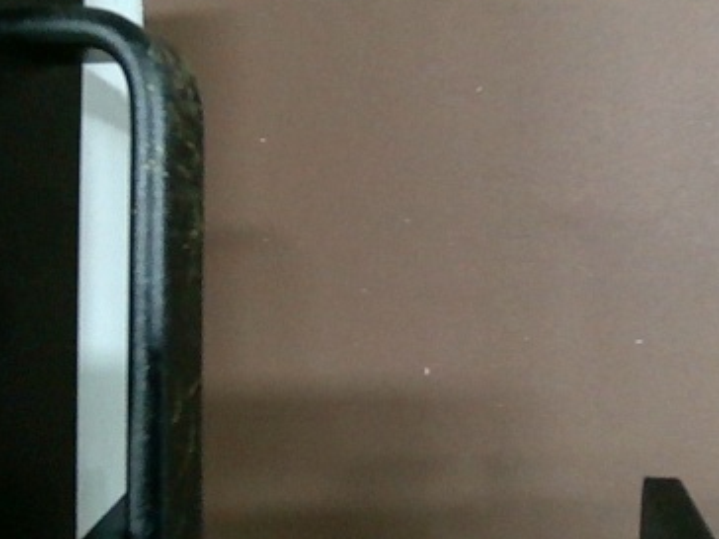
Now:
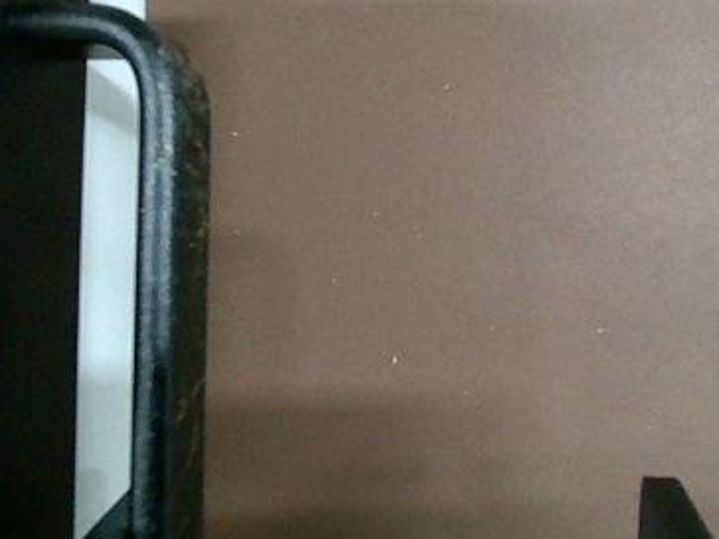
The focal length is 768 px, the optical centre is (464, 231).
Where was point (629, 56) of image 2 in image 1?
[668, 55]
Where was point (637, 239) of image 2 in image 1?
[676, 247]
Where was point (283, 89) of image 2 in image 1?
[308, 92]
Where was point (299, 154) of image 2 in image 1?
[324, 159]
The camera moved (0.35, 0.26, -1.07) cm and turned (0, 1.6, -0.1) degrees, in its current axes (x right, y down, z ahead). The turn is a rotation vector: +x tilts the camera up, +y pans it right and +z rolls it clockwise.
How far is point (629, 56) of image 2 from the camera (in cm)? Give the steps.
Match in image 1: (668, 55)
Lens distortion: small
With the camera's turn undone = (668, 55) rotated by (0, -1.6, 0.1) degrees = (646, 57)
Disparity in x = 646 − 629 = 17 px
Pixels from centre = 646 − 464 = 182 px
Depth = (focal length × move right − pixels from centre × move ahead) ÷ disparity = (768 × 0.35 − 182 × (-1.07)) ÷ 17 = (268.8 − (-194.74)) ÷ 17 = 463.54 ÷ 17 = 27.3 cm
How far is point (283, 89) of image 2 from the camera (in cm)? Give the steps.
Match in image 1: (308, 92)
Lens distortion: small
With the camera's turn undone = (308, 92) rotated by (0, -1.6, 0.1) degrees = (286, 91)
Disparity in x = 286 − 283 = 3 px, too small to triangulate
Depth by eye ≈ 28.8 cm
